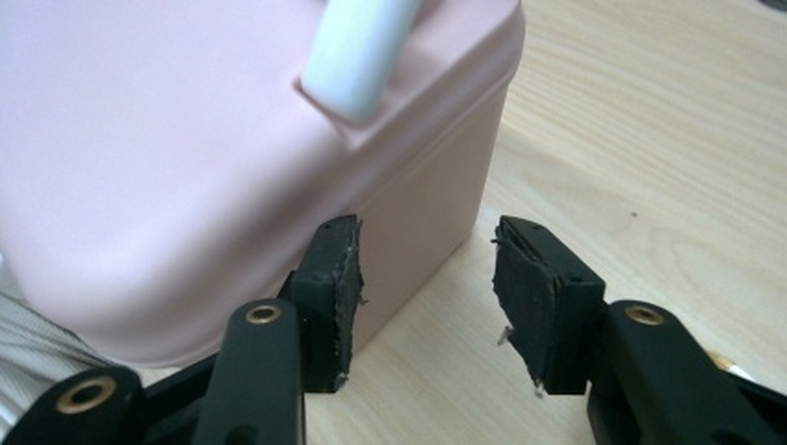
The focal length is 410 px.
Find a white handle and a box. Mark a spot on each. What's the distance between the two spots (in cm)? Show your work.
White handle: at (364, 26), depth: about 9.4 cm
Box: at (179, 167), depth: about 10.0 cm
Gap across the image: about 5.7 cm
Depth gap = 10.0 - 9.4 = 0.6 cm
Straight-line distance = sqrt(gap across the image^2 + depth gap^2) = sqrt(5.7^2 + 0.6^2) = 5.7 cm
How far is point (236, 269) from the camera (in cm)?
8.7
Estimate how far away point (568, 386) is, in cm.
7.5
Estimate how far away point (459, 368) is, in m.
0.206
